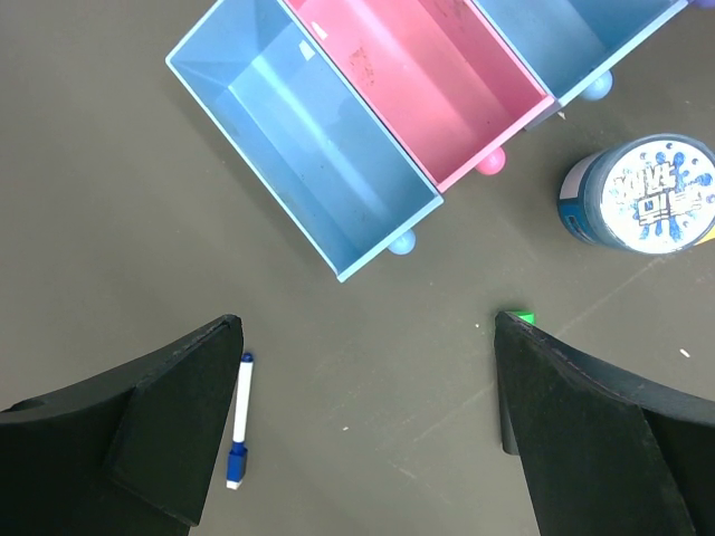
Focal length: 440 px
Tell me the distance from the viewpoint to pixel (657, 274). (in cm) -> 29.8 cm or so.
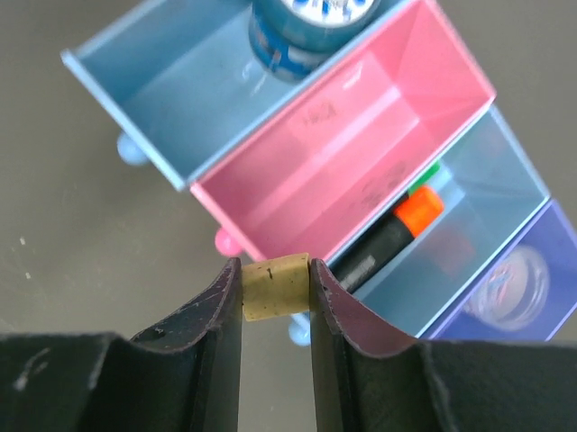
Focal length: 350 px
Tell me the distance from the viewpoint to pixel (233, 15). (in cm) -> 22.9 cm or so.
